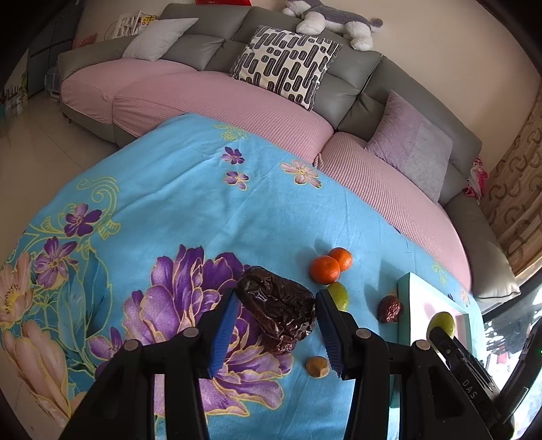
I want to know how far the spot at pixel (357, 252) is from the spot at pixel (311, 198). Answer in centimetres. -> roughly 12.3 cm
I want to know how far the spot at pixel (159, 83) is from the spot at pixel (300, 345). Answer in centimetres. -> roughly 82.5 cm
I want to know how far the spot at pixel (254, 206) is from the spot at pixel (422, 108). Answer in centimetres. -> roughly 103.0 cm
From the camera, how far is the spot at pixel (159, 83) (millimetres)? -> Its depth is about 482 mm.
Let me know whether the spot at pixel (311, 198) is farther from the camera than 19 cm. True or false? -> true
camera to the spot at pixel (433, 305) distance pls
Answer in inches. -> Depth: 13.0 in.
